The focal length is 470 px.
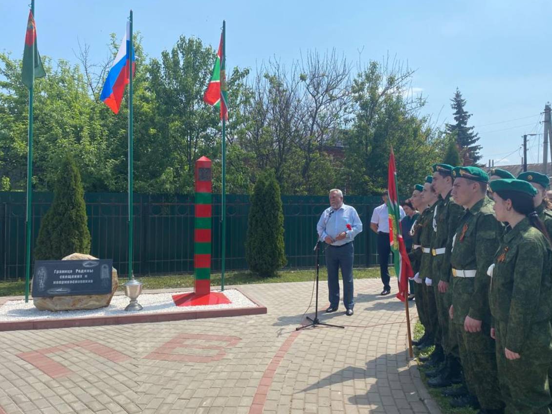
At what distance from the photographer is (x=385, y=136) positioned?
1748 cm

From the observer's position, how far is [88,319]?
7068 mm

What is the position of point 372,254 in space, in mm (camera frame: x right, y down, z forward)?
(2943, 1465, 14308)

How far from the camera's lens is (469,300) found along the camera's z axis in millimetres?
3804

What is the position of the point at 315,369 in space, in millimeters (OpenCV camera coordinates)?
(427, 1781, 5111)

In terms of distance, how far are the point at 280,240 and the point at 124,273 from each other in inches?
163

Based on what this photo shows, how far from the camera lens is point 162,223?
12302mm

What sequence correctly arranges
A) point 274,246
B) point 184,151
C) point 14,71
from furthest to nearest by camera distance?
1. point 14,71
2. point 184,151
3. point 274,246

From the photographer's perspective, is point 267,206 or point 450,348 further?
point 267,206

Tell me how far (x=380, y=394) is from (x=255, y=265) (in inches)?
300

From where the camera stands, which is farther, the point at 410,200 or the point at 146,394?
the point at 410,200

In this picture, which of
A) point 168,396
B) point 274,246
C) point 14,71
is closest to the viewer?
point 168,396

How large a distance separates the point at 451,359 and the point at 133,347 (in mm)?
3802

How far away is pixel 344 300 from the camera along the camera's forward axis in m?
7.75

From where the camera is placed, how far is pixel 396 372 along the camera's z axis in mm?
5073

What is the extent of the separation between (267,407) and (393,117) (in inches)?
591

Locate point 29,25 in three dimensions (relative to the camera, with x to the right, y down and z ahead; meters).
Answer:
(-4.42, -3.25, 8.30)

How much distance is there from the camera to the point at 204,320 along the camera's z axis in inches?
290

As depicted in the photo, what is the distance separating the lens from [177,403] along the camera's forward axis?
4.19 m

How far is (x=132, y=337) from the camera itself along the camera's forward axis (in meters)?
6.44

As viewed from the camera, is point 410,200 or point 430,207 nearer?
point 430,207

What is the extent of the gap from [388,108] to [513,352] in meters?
15.5

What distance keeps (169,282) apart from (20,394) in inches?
260
